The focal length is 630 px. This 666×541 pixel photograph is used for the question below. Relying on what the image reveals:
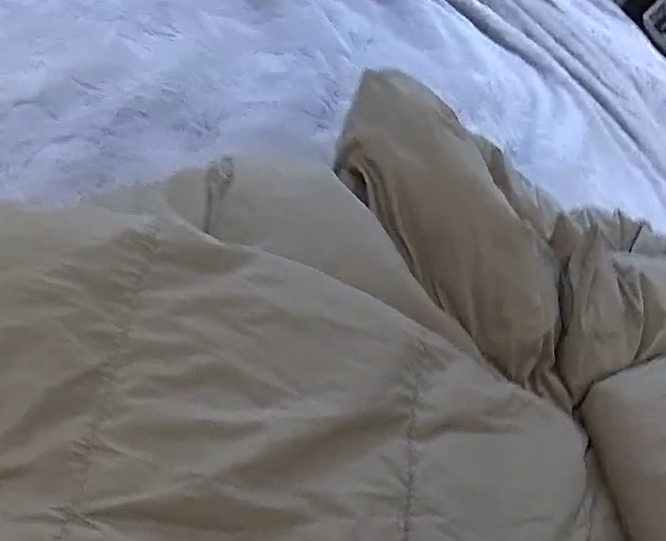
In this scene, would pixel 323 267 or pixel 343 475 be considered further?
pixel 323 267

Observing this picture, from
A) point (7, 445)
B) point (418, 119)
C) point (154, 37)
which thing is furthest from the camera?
point (154, 37)

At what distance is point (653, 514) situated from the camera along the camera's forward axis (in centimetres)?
23.4

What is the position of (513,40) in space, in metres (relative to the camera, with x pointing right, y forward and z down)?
(0.218, 0.693, -0.273)

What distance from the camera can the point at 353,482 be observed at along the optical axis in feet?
0.590

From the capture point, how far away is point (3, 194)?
0.845 feet

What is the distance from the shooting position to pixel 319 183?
0.858 feet

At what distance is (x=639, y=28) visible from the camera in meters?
1.674

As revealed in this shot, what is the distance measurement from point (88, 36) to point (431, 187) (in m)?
0.247

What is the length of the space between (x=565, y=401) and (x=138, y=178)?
0.229 metres

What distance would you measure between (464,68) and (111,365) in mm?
488

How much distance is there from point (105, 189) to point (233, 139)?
0.088m

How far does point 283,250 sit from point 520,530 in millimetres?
131

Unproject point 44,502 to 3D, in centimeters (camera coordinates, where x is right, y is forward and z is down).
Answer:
(-7.9, 15.4, 6.3)

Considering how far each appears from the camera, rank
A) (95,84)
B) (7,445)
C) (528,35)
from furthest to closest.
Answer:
(528,35), (95,84), (7,445)

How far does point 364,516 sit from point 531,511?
2.64 inches

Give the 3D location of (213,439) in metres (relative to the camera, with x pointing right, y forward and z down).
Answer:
(-0.033, 0.170, 0.047)

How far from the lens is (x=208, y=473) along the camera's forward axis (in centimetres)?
16.5

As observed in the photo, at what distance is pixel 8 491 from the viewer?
15.2 cm

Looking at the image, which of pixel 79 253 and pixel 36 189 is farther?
pixel 36 189

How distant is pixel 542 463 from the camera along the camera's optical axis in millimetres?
219

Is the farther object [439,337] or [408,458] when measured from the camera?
[439,337]

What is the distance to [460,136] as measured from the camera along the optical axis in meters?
0.293
